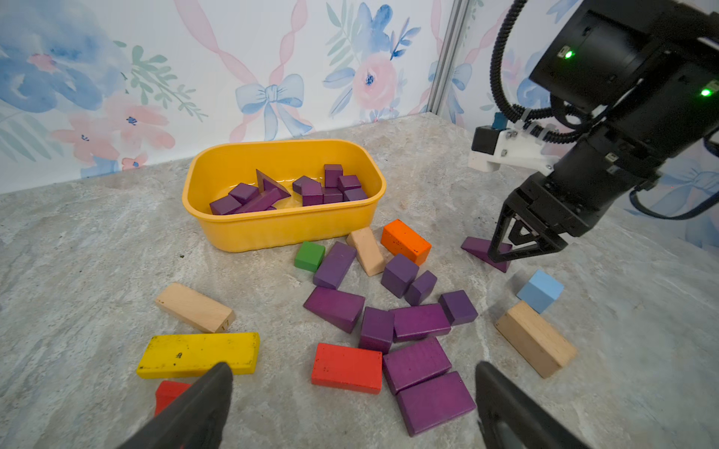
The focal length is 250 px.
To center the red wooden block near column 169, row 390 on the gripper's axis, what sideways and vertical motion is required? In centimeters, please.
13.5 to the left / 9.4 down

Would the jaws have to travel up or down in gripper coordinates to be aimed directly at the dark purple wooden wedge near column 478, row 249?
down

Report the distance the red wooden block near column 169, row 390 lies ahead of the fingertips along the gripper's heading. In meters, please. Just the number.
0.051

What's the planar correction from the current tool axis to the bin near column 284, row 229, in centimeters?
8.4 to the left / 4.9 down

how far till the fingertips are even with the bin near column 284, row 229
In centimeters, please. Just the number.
20.3

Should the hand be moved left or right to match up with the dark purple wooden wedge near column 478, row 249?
right

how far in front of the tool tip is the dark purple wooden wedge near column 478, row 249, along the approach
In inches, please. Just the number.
9.2

